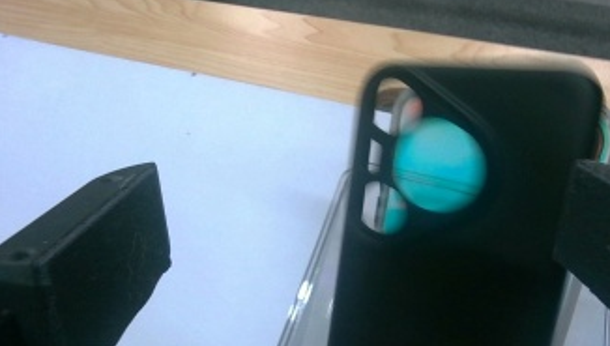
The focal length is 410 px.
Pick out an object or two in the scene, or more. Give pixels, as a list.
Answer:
- clear tray (305, 326)
- case (461, 305)

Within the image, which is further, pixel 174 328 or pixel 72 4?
pixel 72 4

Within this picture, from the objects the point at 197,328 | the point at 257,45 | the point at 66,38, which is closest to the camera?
the point at 197,328

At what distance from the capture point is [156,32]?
0.39 meters

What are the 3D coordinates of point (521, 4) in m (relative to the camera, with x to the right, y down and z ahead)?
(0.671, -0.523, 1.226)

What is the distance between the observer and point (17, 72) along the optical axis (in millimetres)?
356

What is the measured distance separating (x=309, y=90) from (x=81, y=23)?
0.26 m

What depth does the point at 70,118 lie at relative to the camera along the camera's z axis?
1.037 ft

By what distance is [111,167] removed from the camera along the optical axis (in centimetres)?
28.4

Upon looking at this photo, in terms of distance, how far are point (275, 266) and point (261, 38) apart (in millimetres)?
215

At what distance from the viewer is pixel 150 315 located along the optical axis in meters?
0.22

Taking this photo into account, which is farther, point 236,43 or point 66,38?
point 66,38

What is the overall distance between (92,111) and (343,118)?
19.0 centimetres

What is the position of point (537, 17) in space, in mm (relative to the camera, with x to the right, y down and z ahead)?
(703, -469, 1187)

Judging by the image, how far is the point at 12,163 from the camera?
30.2cm

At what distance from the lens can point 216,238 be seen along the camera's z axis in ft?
0.79

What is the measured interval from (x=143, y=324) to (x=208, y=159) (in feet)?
0.35

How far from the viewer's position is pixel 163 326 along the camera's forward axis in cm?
21.9
